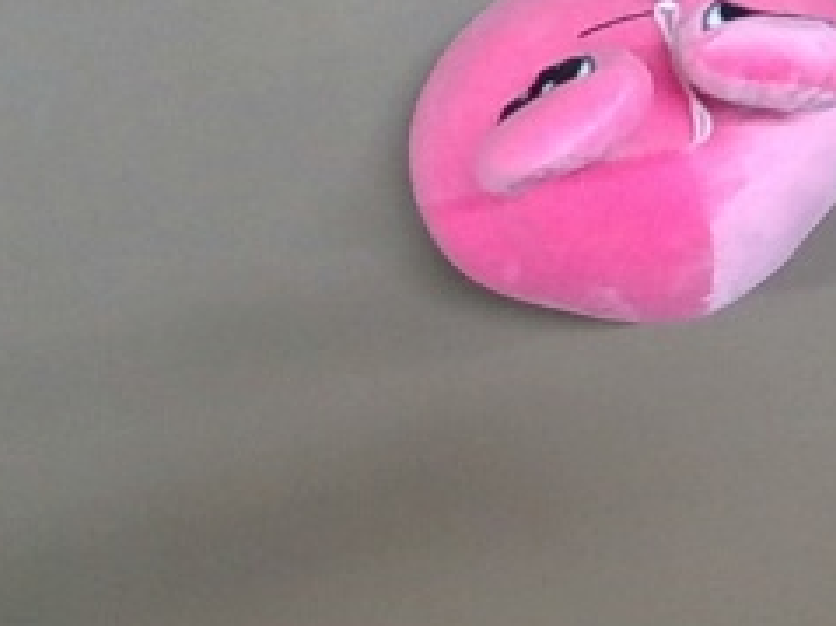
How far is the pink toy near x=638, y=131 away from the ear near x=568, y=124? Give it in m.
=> ~0.048 m
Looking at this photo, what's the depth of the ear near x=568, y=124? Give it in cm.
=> ~41.5 cm
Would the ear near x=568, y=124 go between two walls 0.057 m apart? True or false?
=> true
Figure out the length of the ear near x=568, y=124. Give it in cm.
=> ~6.4 cm
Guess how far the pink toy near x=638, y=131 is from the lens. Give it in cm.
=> ~45.6 cm
